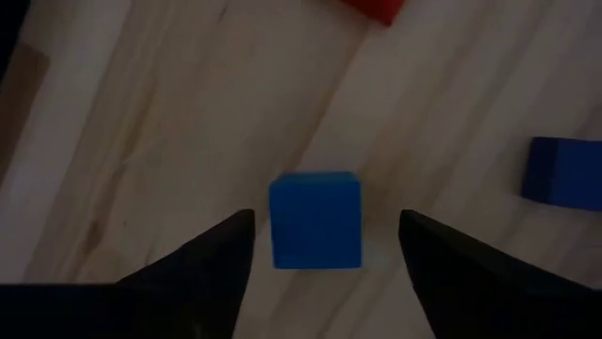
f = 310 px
Length of the straight line joining the spot at (181,137) and the spot at (544,42) (mm)? A rough figure will do.
Answer:
146
Compute the norm of the vector from the spot at (248,297) to the spot at (483,20). [mm] A rough figure will do.
Answer:
146
Guess how far the spot at (472,118) is from the lens. [mm] A rough figure will do.
Answer:
117
What's the distance to the spot at (544,42) from the camera position (mm)? A rough figure will do.
Answer:
112
How far is the spot at (472,118) from the spot at (16,149) (mm)? A rough figure will do.
Answer:
196
